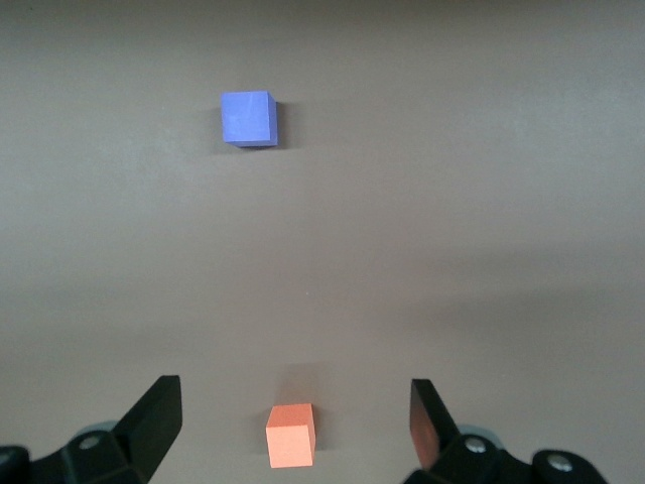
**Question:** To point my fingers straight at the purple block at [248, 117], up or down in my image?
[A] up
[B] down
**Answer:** A

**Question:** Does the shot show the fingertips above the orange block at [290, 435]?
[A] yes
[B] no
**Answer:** A

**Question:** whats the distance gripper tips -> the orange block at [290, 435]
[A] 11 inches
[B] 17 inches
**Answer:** B

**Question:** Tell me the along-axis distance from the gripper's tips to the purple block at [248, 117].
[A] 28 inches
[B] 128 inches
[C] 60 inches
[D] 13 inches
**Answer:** D

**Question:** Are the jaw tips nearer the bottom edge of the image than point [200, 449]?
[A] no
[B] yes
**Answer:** A

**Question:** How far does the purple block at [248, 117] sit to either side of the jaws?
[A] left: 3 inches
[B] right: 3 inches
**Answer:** A

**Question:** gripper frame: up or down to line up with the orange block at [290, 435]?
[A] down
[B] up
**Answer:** A

